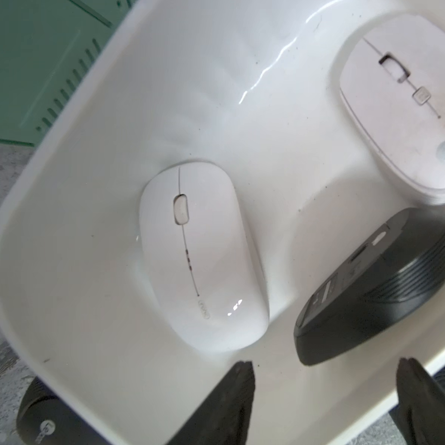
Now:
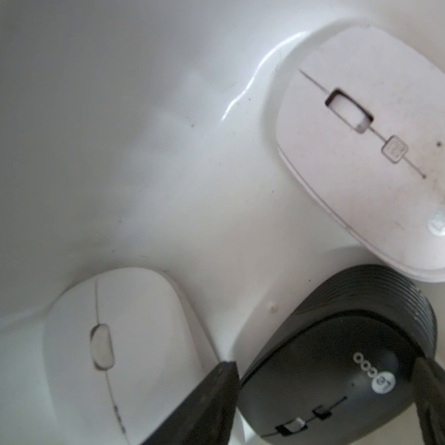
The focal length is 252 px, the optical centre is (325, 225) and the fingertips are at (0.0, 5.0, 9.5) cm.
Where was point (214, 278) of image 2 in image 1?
[260, 181]
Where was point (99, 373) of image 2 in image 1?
[178, 227]
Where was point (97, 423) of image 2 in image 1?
[173, 260]
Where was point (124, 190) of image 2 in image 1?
[206, 101]
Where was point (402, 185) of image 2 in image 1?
[423, 121]
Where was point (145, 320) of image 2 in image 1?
[211, 198]
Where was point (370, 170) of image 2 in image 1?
[402, 109]
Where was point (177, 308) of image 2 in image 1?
[233, 194]
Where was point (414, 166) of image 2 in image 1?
[433, 108]
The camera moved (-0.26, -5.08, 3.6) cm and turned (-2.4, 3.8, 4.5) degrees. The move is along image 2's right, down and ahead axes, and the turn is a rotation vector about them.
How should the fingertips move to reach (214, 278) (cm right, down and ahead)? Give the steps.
Match in image 1: (260, 181)
Lens distortion: small
With the camera's turn undone = (260, 181) rotated by (2.4, -3.8, -4.5) degrees = (237, 175)
Shift in y = 175 - 278 = -103 px
Pixels from centre = 175 - 225 = -50 px
Depth = (focal length * move down - pixels from centre * move ahead) / shift = (252 * (-5.08) - (-50) * 3.6) / (-103) = (-1280.16 - (-180)) / (-103) = -1100.16 / (-103) = 10.7 cm
Right of the camera ~ -4.7 cm
Down from the camera ~ 2.1 cm
From the fingertips = (right, down, depth) - fingertips = (-4.7, 2.1, 10.7) - (0.0, 5.0, 9.5) = (-4.7, -2.9, 1.2) cm
Between the fingers? no
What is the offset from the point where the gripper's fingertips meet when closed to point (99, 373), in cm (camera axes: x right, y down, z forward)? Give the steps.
Match in image 1: (178, 227)
Lens distortion: small
With the camera's turn undone = (178, 227) rotated by (2.4, -3.8, -4.5) degrees = (155, 229)
Shift in y = 229 - 373 = -144 px
Pixels from centre = 229 - 225 = 4 px
Depth = (focal length * move down - pixels from centre * move ahead) / shift = (252 * (-5.08) - 4 * 3.6) / (-144) = (-1280.16 - 14.4) / (-144) = -1294.56 / (-144) = 9.0 cm
Right of the camera ~ -8.1 cm
Down from the camera ~ 4.9 cm
From the fingertips = (right, down, depth) - fingertips = (-8.1, 4.9, 9.0) - (0.0, 5.0, 9.5) = (-8.1, -0.1, -0.5) cm
Between the fingers? no
